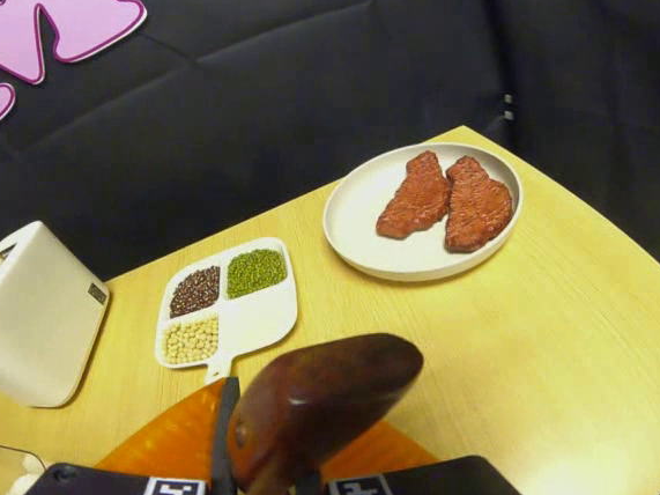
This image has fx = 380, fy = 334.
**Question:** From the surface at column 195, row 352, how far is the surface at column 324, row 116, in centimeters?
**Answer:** 43.3

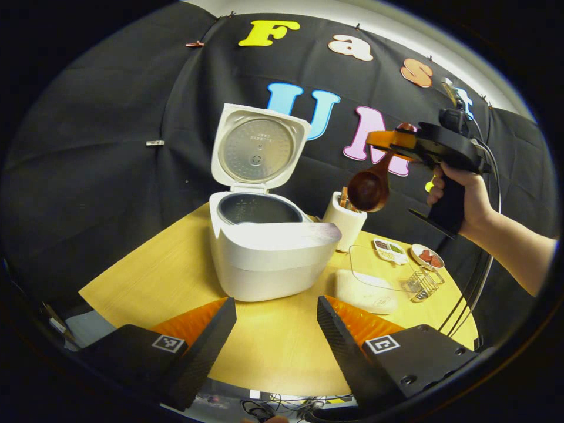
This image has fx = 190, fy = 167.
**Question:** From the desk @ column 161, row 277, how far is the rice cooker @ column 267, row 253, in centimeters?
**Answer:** 27.8

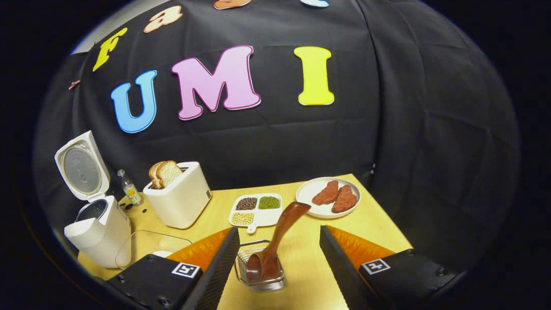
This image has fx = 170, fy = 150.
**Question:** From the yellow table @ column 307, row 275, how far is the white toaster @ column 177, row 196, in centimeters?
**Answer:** 41.4

